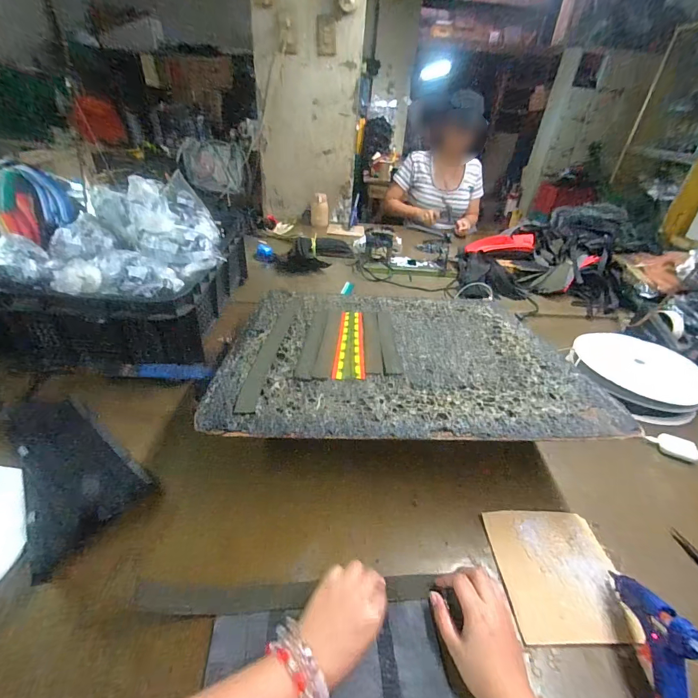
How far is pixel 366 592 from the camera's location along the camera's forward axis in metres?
0.390

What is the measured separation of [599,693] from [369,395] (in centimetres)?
40.3

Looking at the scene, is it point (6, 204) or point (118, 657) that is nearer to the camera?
point (118, 657)

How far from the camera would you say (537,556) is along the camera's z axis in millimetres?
493

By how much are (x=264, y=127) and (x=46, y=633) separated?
1783mm

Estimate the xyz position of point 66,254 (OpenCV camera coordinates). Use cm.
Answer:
(-56.2, -18.8, 72.4)

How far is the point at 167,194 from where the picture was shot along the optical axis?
95.0 centimetres

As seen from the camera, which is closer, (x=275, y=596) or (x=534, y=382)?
(x=275, y=596)

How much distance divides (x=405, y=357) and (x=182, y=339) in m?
0.435

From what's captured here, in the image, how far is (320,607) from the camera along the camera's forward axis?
1.229 ft

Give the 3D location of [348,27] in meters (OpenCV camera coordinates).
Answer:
(-0.001, -1.252, 1.420)

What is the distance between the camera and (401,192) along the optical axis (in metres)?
2.051

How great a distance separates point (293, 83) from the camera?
1537 millimetres

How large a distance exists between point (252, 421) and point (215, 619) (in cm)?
22.1

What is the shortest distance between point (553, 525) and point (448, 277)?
0.901m

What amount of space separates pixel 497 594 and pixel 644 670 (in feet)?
0.579

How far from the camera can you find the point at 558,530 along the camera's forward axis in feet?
1.725

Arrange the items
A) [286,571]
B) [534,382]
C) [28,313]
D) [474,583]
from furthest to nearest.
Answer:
[28,313]
[534,382]
[286,571]
[474,583]

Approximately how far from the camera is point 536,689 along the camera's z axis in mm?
387

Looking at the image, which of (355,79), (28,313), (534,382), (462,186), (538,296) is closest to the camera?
(534,382)

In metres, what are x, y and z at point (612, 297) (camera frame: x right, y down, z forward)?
(0.819, -0.159, 1.133)

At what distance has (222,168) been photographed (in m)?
2.129

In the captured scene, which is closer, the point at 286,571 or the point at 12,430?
the point at 286,571
